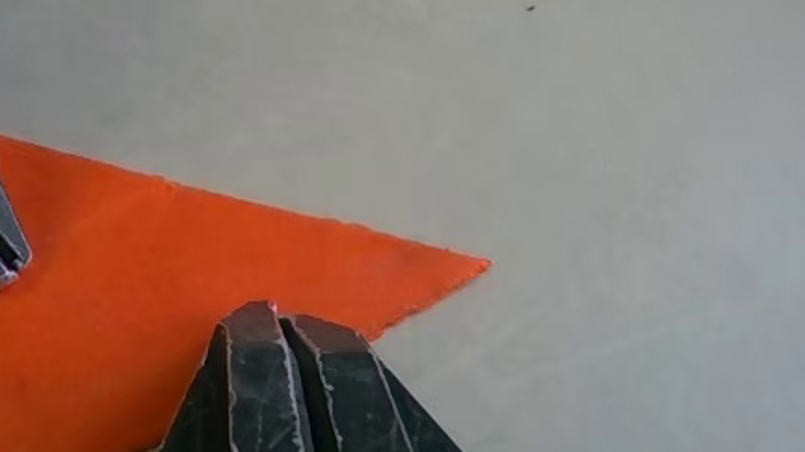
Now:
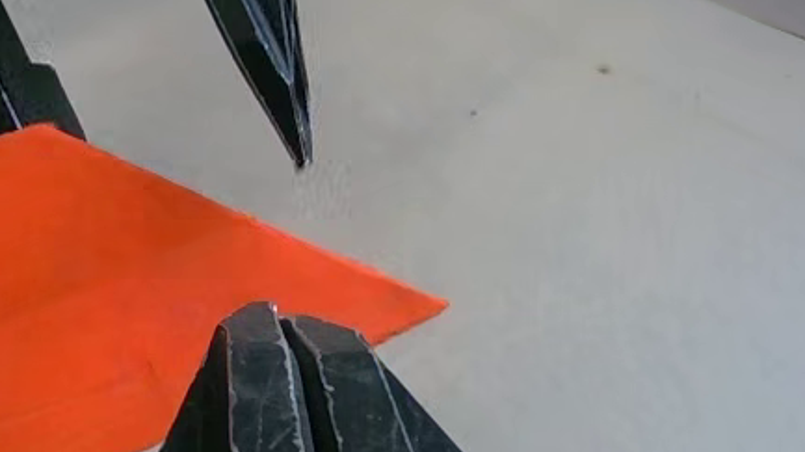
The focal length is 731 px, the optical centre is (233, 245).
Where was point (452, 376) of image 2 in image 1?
[489, 435]
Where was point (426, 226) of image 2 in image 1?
[455, 178]
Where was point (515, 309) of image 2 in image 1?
[589, 325]
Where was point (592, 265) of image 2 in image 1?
[703, 259]
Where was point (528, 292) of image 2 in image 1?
[609, 298]
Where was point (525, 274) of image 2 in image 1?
[603, 267]
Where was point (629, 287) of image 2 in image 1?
[759, 299]
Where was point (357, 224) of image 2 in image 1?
[350, 167]
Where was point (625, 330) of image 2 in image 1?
[757, 370]
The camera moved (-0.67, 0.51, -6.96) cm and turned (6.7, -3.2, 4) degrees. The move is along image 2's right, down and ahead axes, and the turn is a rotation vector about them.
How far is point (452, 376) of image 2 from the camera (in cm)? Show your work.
Match in image 1: (489, 435)
Lens distortion: small
Corrected for the turn = (489, 435) rotated by (-6.7, 3.2, -4) degrees = (563, 514)
Disparity in y = 514 - 376 = 138 px
Pixels from centre = 514 - 245 = 269 px
Depth = (focal length * move down - pixels from centre * move ahead) / disparity = (731 * 0.51 - 269 * (-6.96)) / 138 = (372.81 - (-1872.24)) / 138 = 2245.05 / 138 = 16.3 cm
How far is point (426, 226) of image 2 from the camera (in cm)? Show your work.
Match in image 1: (455, 178)
Lens distortion: small
Corrected for the turn = (455, 178) rotated by (-6.7, 3.2, -4) degrees = (497, 246)
Disparity in x = 497 - 426 = 71 px
Pixels from centre = 497 - 233 = 264 px
Depth = (focal length * move right - pixels from centre * move ahead) / disparity = (731 * (-0.67) - 264 * (-6.96)) / 71 = (-489.77 - (-1837.44)) / 71 = 1347.67 / 71 = 19.0 cm
